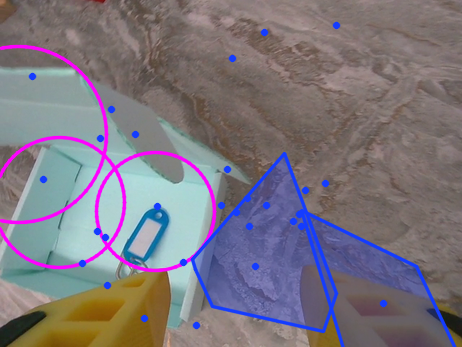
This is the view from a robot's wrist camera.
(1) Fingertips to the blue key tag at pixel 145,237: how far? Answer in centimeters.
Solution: approximately 15.7 centimetres
